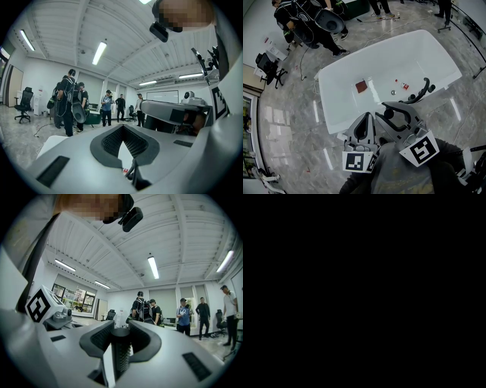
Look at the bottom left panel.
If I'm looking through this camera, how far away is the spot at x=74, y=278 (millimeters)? approximately 3589 mm
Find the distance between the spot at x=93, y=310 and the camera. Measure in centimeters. approximately 452.0 cm
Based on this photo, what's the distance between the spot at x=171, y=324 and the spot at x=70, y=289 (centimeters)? approximately 693.3 cm
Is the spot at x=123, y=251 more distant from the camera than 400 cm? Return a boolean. false
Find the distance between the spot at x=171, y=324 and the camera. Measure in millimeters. approximately 2230 mm
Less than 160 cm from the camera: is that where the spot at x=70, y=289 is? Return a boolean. false
